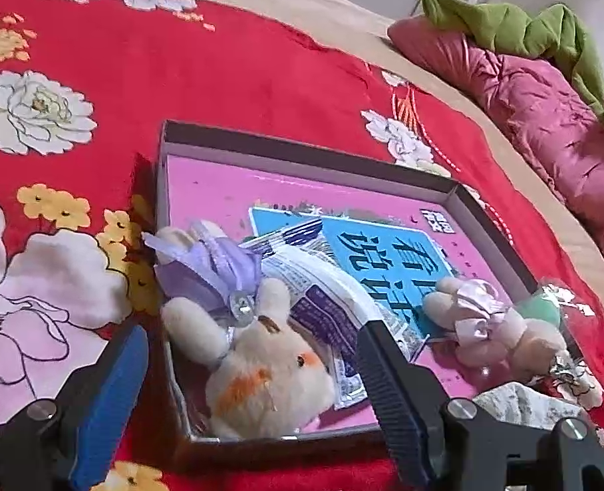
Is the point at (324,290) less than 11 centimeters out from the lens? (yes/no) no
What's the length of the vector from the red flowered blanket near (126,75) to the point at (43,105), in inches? 4.1
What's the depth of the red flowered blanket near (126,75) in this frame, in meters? 0.327
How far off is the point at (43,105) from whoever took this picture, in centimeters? 24.4
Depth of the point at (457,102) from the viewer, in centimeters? 89.8
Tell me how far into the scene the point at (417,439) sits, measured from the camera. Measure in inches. 3.0
